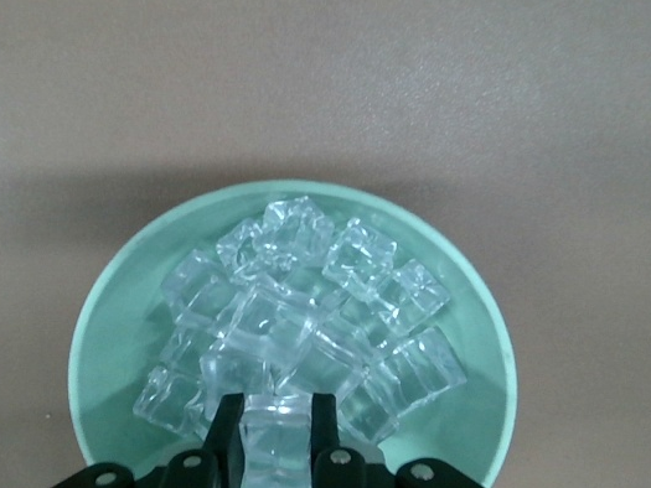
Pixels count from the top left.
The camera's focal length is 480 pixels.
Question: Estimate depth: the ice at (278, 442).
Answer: approx. 148mm

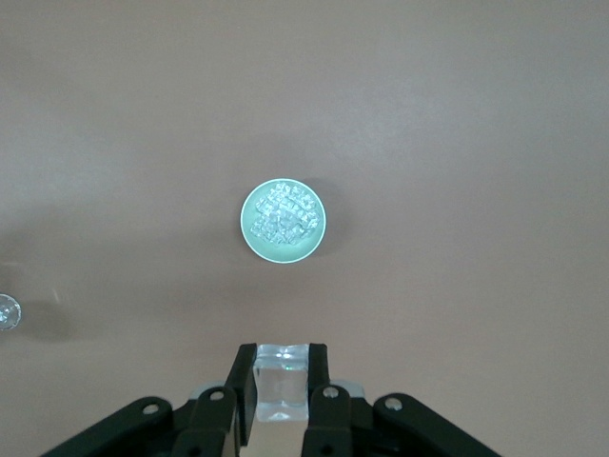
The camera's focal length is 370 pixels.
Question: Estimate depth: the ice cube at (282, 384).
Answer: approx. 149mm

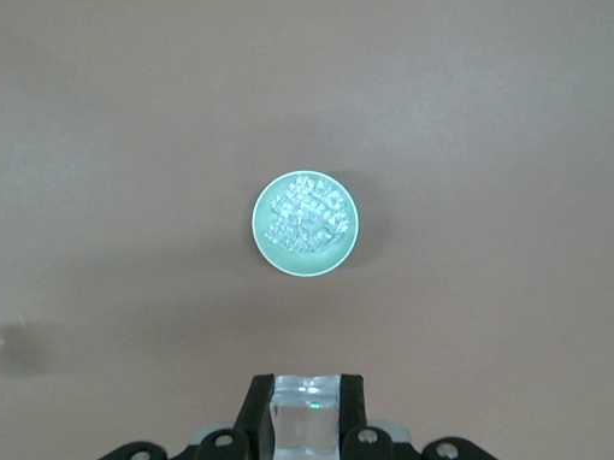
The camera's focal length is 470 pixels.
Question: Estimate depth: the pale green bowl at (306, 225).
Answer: approx. 612mm

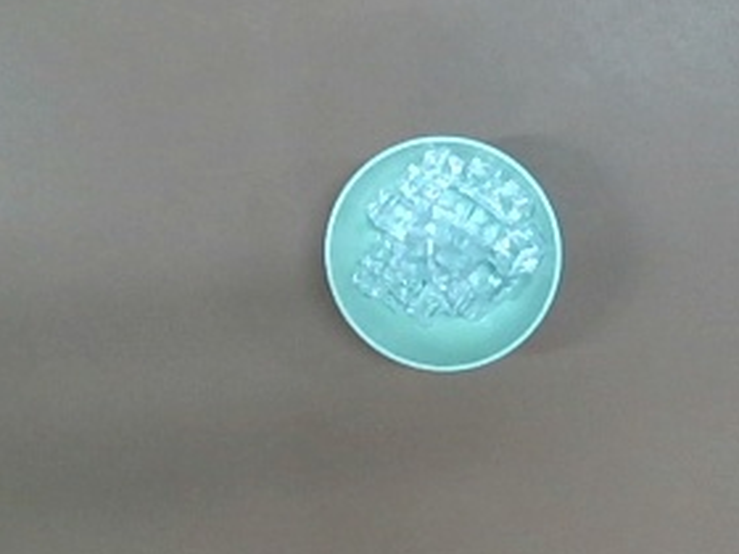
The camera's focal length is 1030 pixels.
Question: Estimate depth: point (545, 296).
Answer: approx. 577mm

